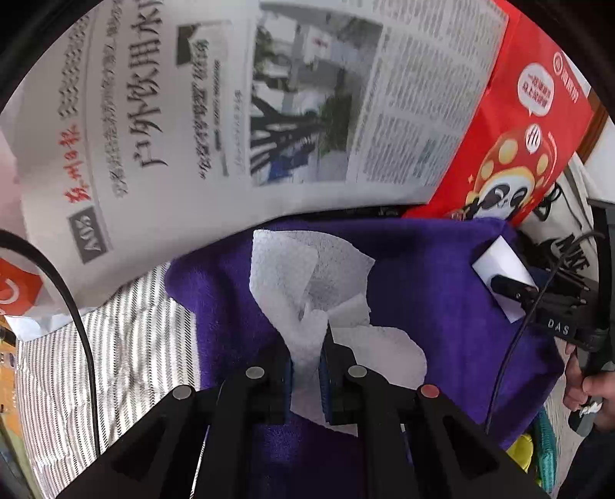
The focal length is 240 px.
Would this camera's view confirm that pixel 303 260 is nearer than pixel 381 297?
Yes

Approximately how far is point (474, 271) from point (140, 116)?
30.9cm

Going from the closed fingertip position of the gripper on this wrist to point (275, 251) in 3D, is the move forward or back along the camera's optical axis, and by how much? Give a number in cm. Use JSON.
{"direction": "back", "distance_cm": 2.7}

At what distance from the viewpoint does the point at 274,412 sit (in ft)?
0.218

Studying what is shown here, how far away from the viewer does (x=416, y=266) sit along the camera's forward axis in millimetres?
199

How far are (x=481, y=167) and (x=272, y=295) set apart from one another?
0.193 metres

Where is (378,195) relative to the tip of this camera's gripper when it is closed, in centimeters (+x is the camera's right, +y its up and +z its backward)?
(5.1, 8.2, -1.8)

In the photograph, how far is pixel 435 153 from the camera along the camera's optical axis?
5.03 inches

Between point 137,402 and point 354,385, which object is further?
point 137,402

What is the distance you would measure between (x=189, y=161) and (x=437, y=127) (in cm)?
14.3

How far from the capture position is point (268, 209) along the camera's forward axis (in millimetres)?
131

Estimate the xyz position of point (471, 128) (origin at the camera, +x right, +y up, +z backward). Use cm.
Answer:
(11.6, 9.6, -11.2)

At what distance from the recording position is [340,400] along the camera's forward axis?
0.069 meters

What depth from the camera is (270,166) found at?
0.111 meters

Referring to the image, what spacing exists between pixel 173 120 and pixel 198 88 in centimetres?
1.7

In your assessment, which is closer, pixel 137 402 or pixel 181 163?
pixel 181 163

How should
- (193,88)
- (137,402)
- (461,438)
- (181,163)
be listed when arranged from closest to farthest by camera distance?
(461,438) → (193,88) → (181,163) → (137,402)

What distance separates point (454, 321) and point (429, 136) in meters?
0.167

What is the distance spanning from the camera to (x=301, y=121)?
97 mm

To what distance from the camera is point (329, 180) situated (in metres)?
0.127

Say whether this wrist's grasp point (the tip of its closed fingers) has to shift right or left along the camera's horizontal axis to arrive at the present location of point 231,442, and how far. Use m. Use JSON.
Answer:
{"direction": "left", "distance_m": 0.019}

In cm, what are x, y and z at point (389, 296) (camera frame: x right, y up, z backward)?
(7.1, -2.6, -18.8)

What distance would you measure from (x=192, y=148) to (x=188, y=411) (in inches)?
4.13

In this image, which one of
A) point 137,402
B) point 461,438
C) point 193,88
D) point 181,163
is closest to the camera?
point 461,438

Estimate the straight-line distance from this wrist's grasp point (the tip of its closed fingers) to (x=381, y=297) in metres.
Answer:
0.086

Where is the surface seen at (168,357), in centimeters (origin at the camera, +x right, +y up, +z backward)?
(-10.2, -6.8, -14.7)

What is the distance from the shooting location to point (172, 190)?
0.320 feet
